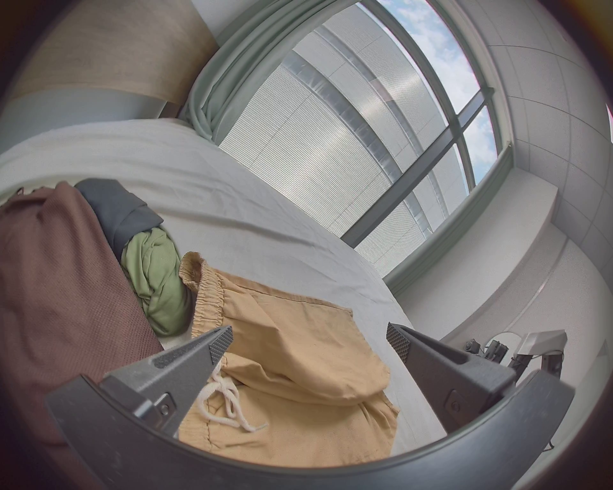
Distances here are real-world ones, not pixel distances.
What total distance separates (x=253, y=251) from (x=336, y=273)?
0.393 m

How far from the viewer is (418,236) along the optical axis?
5.259ft

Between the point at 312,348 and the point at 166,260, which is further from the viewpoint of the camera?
the point at 312,348

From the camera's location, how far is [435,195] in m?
1.367

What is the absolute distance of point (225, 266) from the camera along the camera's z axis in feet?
0.942

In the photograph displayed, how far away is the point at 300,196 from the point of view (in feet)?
3.998

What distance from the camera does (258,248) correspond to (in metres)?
0.404

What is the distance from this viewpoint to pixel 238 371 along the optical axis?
0.464ft

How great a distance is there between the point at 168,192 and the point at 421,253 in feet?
6.728

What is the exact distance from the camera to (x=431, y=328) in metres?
1.461

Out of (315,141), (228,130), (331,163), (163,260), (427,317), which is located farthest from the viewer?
(427,317)

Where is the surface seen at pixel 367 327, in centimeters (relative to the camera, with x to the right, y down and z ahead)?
(20.7, 27.7, 50.0)

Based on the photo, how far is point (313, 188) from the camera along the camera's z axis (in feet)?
3.939

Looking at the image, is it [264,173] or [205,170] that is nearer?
[205,170]

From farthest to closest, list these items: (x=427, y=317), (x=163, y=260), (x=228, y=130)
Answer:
(x=427, y=317), (x=228, y=130), (x=163, y=260)

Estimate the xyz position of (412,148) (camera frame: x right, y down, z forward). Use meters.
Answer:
(0.941, -0.846, 1.165)

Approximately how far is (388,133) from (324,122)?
53.4 cm

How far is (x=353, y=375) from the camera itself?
0.230m

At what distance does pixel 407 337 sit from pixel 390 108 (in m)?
1.519

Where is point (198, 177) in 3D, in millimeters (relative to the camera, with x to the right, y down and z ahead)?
(-322, -204, 424)

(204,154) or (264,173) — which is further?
(264,173)

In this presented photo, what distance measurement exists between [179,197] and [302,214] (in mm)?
791

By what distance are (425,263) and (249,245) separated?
6.647ft
